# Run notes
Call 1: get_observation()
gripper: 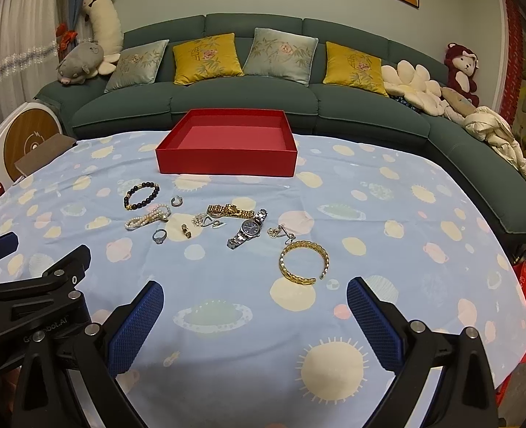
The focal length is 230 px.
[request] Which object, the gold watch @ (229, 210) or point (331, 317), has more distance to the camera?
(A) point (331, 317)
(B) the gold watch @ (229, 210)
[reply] B
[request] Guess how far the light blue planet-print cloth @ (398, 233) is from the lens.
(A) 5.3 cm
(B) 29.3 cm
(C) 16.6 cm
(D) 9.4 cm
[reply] B
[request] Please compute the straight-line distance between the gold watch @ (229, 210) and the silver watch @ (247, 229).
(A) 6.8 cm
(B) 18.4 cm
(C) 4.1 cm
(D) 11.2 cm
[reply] C
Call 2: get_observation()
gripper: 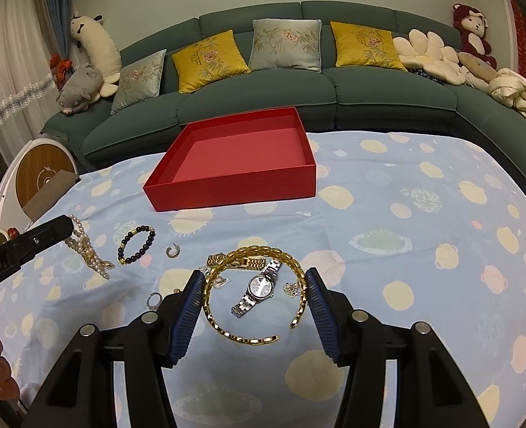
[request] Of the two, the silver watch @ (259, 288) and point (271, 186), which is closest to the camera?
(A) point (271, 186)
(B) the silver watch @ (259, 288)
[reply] B
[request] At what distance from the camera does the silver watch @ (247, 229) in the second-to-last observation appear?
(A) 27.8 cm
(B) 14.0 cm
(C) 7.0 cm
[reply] A
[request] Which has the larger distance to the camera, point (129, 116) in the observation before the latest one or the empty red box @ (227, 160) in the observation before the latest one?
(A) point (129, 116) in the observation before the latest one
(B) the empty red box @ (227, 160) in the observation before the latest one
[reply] A
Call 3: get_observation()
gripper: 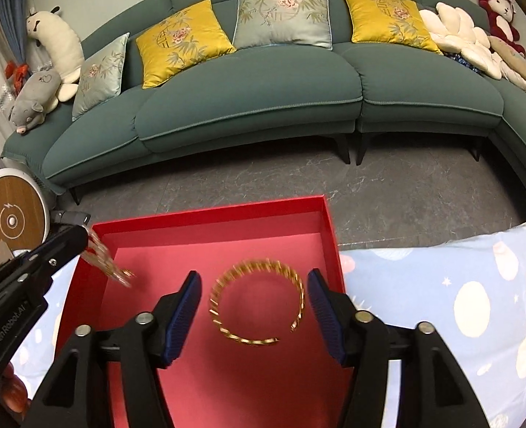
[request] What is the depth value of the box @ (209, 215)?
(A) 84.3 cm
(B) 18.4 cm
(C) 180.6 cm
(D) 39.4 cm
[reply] B
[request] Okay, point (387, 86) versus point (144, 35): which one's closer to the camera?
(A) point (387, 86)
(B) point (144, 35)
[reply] A
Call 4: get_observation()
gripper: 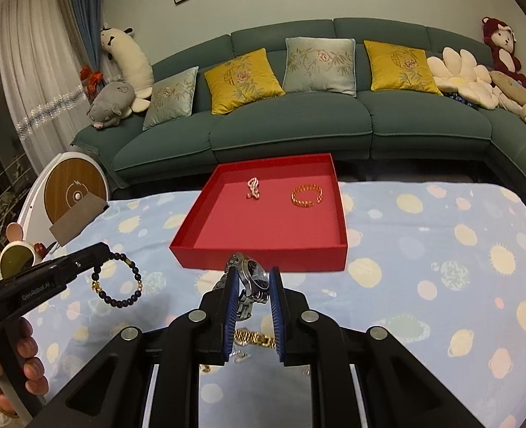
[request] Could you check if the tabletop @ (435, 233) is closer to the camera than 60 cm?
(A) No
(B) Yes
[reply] B
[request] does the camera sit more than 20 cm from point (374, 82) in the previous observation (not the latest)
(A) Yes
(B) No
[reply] A
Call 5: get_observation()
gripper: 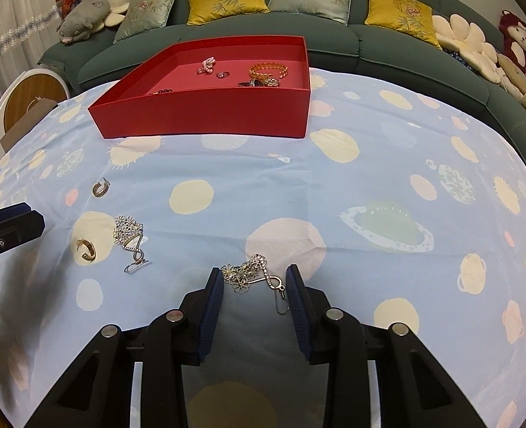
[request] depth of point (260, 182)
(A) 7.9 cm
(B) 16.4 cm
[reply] B
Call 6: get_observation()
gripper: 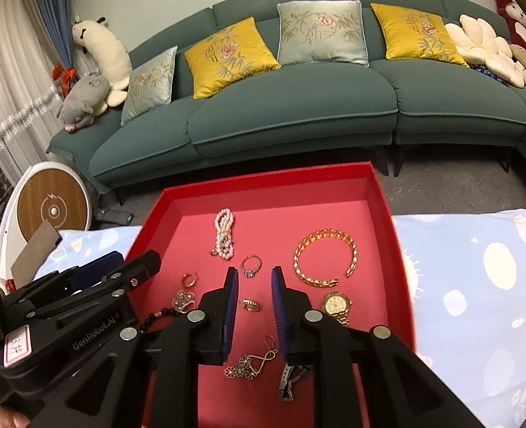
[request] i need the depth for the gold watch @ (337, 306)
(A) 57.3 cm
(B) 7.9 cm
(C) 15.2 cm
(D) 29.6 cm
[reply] C
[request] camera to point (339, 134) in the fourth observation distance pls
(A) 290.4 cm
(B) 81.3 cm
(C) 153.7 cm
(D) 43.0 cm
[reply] B
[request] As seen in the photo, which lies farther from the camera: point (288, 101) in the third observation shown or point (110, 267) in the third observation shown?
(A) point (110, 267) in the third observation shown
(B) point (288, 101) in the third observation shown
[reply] B
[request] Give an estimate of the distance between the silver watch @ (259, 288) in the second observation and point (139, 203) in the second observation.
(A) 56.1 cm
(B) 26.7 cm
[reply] B
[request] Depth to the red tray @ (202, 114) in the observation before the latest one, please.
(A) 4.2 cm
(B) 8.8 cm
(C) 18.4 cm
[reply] C
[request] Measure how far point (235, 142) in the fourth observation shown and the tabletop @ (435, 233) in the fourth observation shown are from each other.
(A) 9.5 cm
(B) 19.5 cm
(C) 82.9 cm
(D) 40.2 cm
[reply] C
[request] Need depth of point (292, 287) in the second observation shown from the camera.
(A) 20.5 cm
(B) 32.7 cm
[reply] A
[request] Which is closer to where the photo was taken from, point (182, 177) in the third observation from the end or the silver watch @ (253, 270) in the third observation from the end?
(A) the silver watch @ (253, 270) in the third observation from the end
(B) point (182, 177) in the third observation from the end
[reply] A
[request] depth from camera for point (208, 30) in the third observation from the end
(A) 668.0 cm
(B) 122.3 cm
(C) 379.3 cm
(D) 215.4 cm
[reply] B
